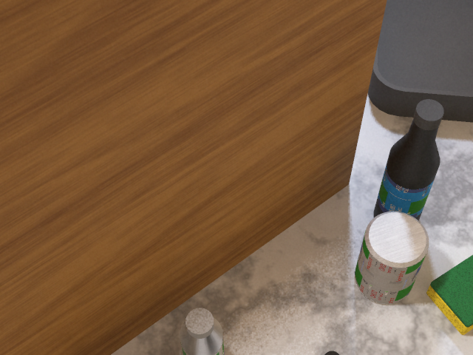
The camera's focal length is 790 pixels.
Input: farther from camera: the can at (391, 257) or the spot at (191, 66)?
Output: can at (391, 257)
Input: Range to the bottle at (202, 334)? [millimetres] Just the number.
Output: 835
Input: Distance from camera: which is greater, the spot at (468, 279) or the spot at (248, 45)?
Output: spot at (468, 279)
Input: Tell me the distance from the viewpoint to the spot at (90, 194). [millimetres] Just the number.
Output: 682
